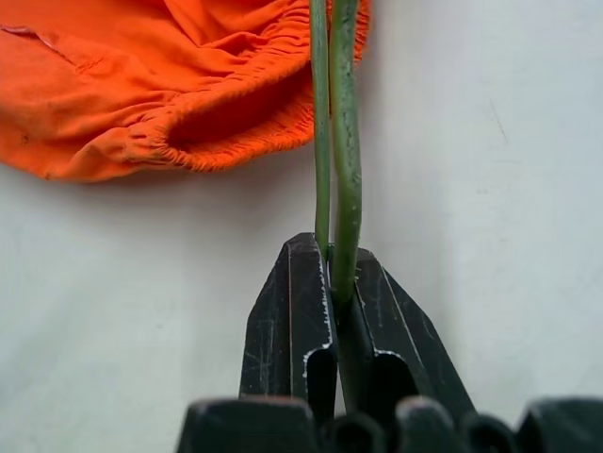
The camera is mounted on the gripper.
Operator: I'd like to know which is nearer the camera: the surface at (319,267) or the surface at (88,352).
Robot: the surface at (319,267)
Operator: the depth at the surface at (510,92)?
Robot: around 14.7 cm
Operator: how far away is the surface at (15,376) from the camera in this shot
Robot: around 10.9 cm
Operator: Is the surface at (80,129) less than 18 cm away from where the picture was taken?
Robot: yes
Operator: What's the straight distance from the surface at (80,129) over to the surface at (15,376)?
Robot: around 7.7 cm
Operator: The surface at (211,22) is how far from the camera?
Robot: around 13.7 cm
Operator: I'm checking: the surface at (37,52) further than 5.8 cm from the camera?
Robot: yes
